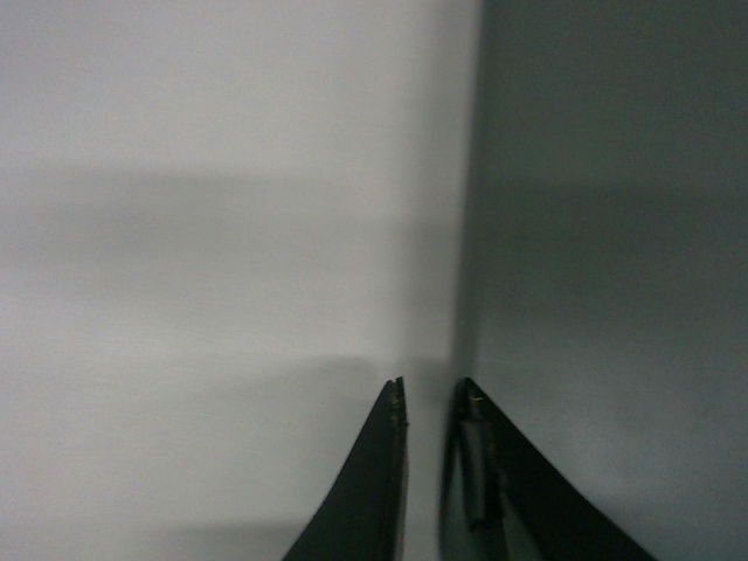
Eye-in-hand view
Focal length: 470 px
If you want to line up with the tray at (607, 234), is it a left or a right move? Right.
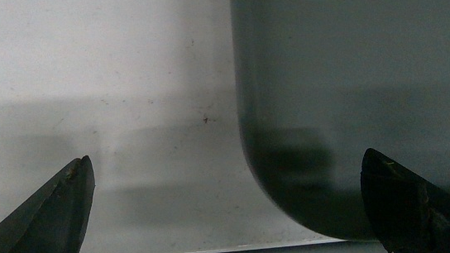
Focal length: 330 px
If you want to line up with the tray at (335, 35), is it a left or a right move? Right.
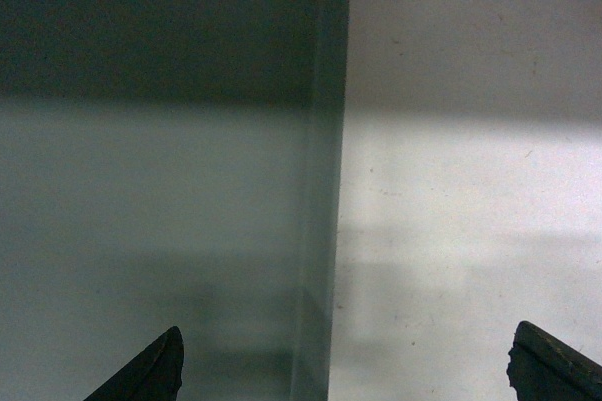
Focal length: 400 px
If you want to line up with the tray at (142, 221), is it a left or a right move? Left.
